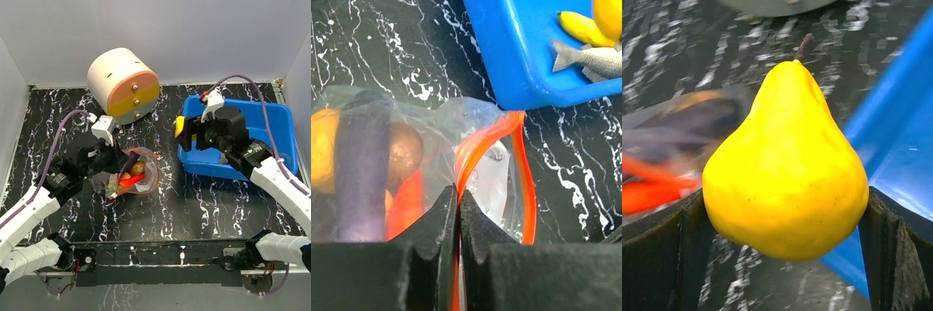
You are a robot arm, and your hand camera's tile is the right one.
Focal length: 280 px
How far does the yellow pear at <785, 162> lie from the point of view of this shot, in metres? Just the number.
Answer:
0.102
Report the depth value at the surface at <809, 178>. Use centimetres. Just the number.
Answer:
10.0
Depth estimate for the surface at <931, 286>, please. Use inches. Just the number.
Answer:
2.5
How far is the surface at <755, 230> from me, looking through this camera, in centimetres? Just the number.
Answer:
10.3
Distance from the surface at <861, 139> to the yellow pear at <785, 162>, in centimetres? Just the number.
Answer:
17.0
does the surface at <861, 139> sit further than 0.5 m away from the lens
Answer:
No.
